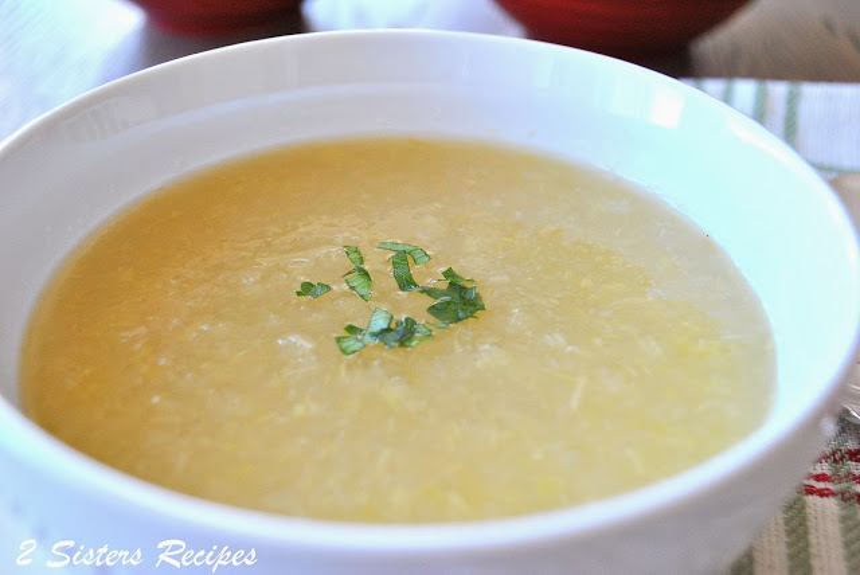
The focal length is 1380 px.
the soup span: 12.2 centimetres
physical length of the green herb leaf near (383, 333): 1.6 centimetres
